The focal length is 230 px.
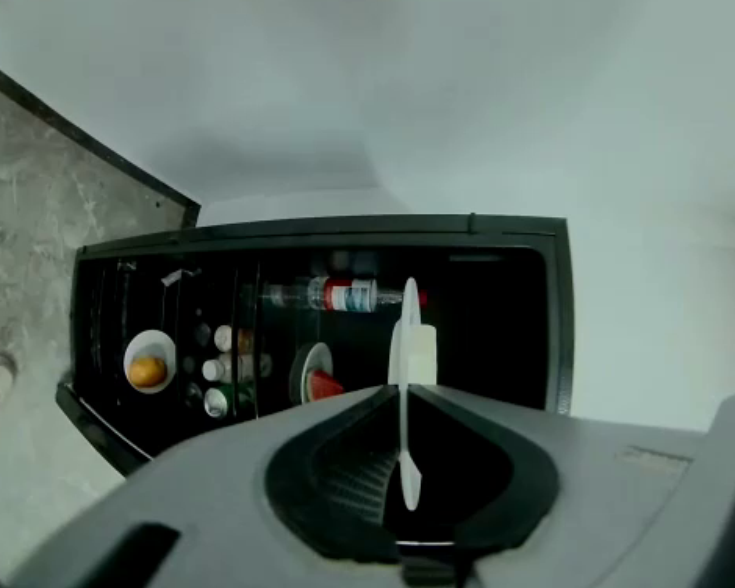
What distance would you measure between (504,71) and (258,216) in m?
0.724

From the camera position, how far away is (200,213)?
2.444 ft

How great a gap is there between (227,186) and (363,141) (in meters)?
0.473

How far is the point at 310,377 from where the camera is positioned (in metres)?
0.408

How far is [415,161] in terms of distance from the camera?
504mm

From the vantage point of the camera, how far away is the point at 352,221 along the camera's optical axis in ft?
0.753

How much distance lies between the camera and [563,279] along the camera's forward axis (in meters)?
0.186

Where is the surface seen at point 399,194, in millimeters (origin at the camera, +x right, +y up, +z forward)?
(85, 272, 606)

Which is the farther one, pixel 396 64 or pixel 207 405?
pixel 207 405

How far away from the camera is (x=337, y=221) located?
0.233m

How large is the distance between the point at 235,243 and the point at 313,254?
0.322 feet

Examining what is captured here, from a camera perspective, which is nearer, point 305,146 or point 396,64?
point 396,64

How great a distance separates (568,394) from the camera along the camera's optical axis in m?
0.177

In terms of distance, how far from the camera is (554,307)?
0.613 ft

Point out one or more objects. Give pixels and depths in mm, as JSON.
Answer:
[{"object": "plate", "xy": [302, 374], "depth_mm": 403}, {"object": "red-capped bottle", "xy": [344, 294], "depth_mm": 408}]

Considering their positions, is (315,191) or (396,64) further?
(315,191)

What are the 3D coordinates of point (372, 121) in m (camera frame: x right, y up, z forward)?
(0.005, 0.335, 0.391)

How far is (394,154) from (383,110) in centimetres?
13.1
